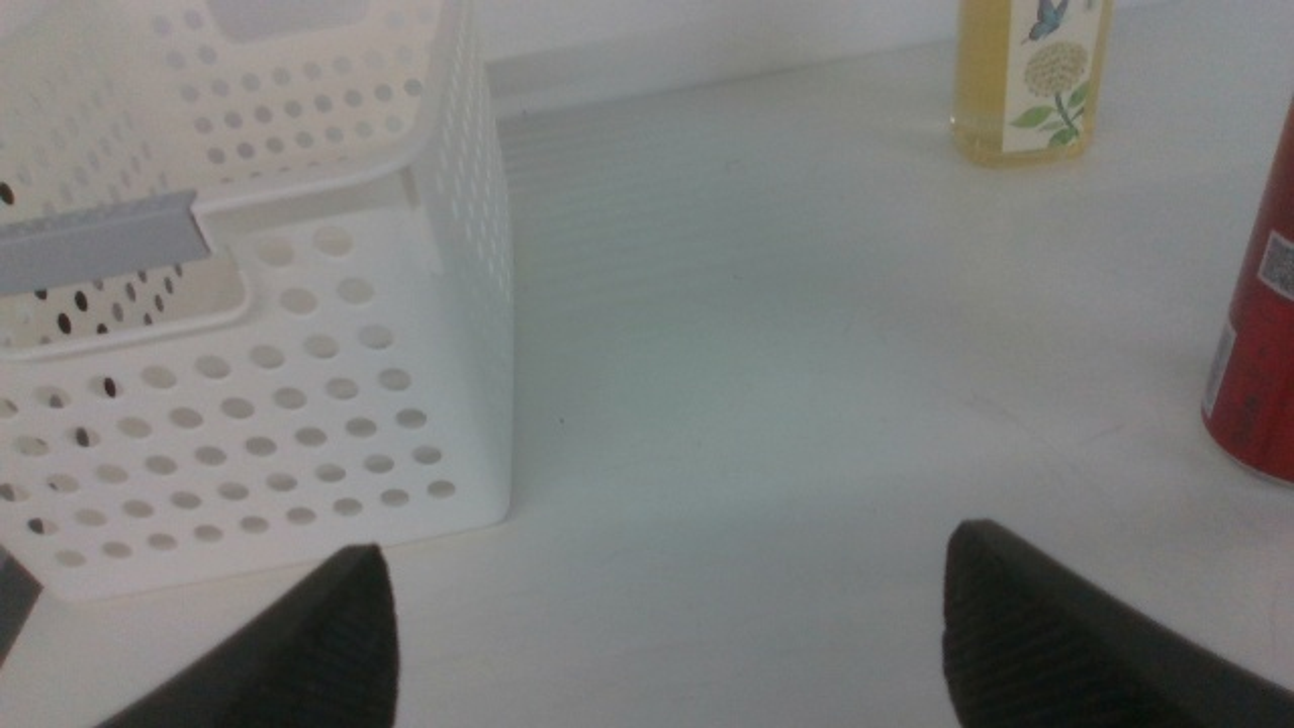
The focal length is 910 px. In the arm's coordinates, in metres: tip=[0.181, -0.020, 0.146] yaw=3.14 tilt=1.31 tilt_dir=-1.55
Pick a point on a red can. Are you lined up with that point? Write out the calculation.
Red can: pixel (1250, 381)
Going straight down, the gripper lands: below the image
Error right in the image ≈ 0.168 m
Error up in the image ≈ 0.140 m
Image right, in the arm's axes = (cos(yaw), sin(yaw)) = (cos(3.14), sin(3.14)) = (-1.000, 0.002)
Image up, in the arm's axes = (-sin(yaw), cos(yaw)) = (-0.002, -1.000)
Move = error right · image right + error up · image up = 0.168 · (-1.000, 0.002) + 0.140 · (-0.002, -1.000) = (-0.168, -0.140) m
New position = tip + move = (0.181, -0.020) + (-0.168, -0.140) = (0.013, -0.160) m
Distance to move = √((-0.168)² + (-0.140)²) = 0.219 m
Lined up (within 0.02 m)? 0.219 ≥ 0.02, so no
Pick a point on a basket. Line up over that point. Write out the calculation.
Basket: pixel (257, 385)
Going straight down, the gripper lands: below the image
Error right in the image ≈ -0.120 m
Error up in the image ≈ 0.129 m
Image right, in the arm's axes = (cos(yaw), sin(yaw)) = (cos(3.14), sin(3.14)) = (-1.000, 0.002)
Image up, in the arm's axes = (-sin(yaw), cos(yaw)) = (-0.002, -1.000)
Move = error right · image right + error up · image up = -0.120 · (-1.000, 0.002) + 0.129 · (-0.002, -1.000) = (0.120, -0.129) m
New position = tip + move = (0.181, -0.020) + (0.120, -0.129) = (0.301, -0.149) m
Distance to move = √(0.120² + (-0.129)²) = 0.176 m
Lined up to begin with (within 0.02 m)? 0.176 ≥ 0.02, so no
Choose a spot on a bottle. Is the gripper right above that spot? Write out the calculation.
Bottle: pixel (1032, 41)
Going straight down, the gripper lands: below the image
Error right in the image ≈ 0.167 m
Error up in the image ≈ 0.342 m
Image right, in the arm's axes = (cos(yaw), sin(yaw)) = (cos(3.14), sin(3.14)) = (-1.000, 0.002)
Image up, in the arm's axes = (-sin(yaw), cos(yaw)) = (-0.002, -1.000)
Move = error right · image right + error up · image up = 0.167 · (-1.000, 0.002) + 0.342 · (-0.002, -1.000) = (-0.168, -0.342) m
New position = tip + move = (0.181, -0.020) + (-0.168, -0.342) = (0.013, -0.362) m
Distance to move = √((-0.168)² + (-0.342)²) = 0.381 m
Lined up (within 0.02 m)? 0.381 ≥ 0.02, so no
